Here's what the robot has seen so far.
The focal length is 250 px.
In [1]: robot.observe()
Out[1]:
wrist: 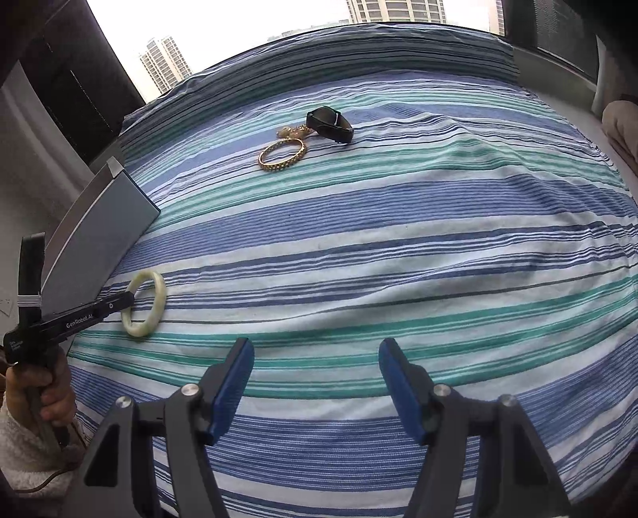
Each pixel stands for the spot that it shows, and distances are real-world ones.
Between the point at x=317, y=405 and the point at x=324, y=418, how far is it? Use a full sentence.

The estimated distance from the point at x=317, y=405 to the point at x=324, y=418 is 1.0 cm.

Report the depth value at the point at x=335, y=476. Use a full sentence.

Looking through the camera, the point at x=335, y=476 is about 11.6 cm away.

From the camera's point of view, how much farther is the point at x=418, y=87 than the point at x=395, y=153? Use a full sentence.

The depth of the point at x=418, y=87 minus the depth of the point at x=395, y=153 comes out to 9.1 cm.

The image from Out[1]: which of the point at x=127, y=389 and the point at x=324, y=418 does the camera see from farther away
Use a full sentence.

Of the point at x=127, y=389 and the point at x=324, y=418, the more distant from the viewpoint is the point at x=127, y=389.

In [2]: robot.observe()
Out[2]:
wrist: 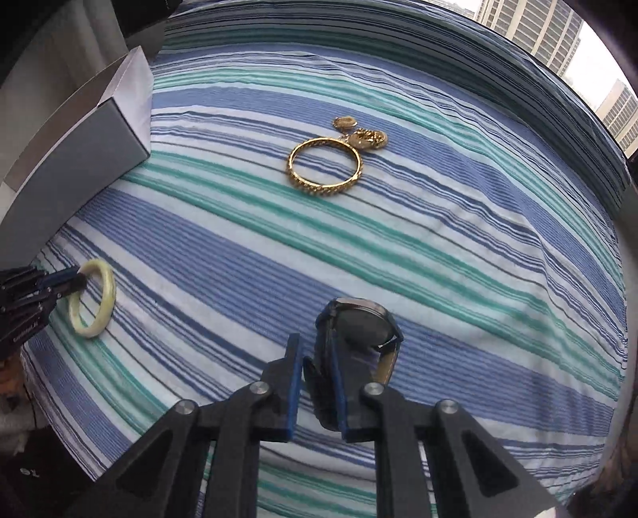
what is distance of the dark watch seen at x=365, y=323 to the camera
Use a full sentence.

The image puts the dark watch seen at x=365, y=323 at a depth of 13.3 cm.

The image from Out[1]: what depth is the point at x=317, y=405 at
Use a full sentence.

The image puts the point at x=317, y=405 at a depth of 14.4 cm.

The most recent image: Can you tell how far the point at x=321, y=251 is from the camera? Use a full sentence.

The distance between the lens and the point at x=321, y=251 is 18.1 cm.

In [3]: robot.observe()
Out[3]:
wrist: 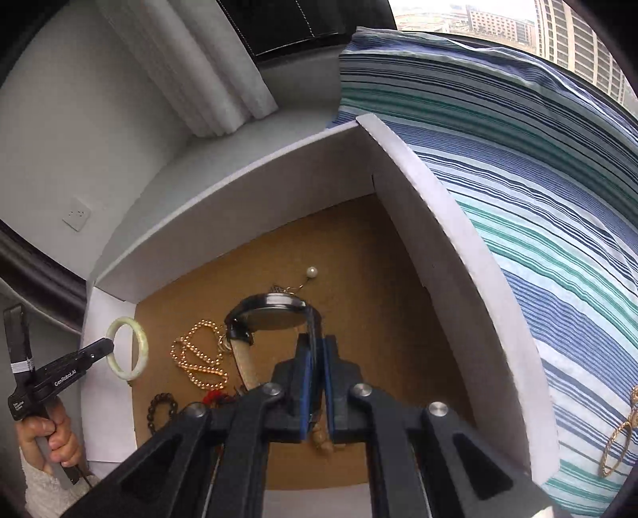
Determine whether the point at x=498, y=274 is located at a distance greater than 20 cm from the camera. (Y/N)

N

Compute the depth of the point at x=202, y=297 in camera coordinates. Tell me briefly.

The depth of the point at x=202, y=297 is 30.2 cm.

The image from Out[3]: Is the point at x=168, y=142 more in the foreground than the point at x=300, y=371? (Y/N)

N

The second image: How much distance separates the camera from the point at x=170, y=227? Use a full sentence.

From the lens, the point at x=170, y=227 is about 18.9 cm away.

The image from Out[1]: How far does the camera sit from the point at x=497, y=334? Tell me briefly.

The point at x=497, y=334 sits 13.1 cm from the camera.

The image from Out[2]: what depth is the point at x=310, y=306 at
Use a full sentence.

In camera coordinates, the point at x=310, y=306 has a depth of 16.8 cm.

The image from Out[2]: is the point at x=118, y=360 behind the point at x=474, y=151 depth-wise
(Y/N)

N

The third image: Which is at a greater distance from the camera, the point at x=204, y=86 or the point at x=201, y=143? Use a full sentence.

Between the point at x=204, y=86 and the point at x=201, y=143, the one lying at greater depth is the point at x=201, y=143.

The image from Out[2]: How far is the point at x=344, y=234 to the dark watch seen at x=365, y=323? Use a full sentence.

The vector from the point at x=344, y=234 to the dark watch seen at x=365, y=323 has a length of 7.8 cm.

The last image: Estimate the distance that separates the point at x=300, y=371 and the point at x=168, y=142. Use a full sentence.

Between the point at x=300, y=371 and the point at x=168, y=142, the distance is 89.3 cm.

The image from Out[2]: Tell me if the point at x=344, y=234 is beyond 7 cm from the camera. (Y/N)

Y

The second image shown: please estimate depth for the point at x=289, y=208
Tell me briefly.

The depth of the point at x=289, y=208 is 19.2 cm.

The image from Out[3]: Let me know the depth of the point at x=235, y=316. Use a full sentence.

The image puts the point at x=235, y=316 at a depth of 11.8 cm.

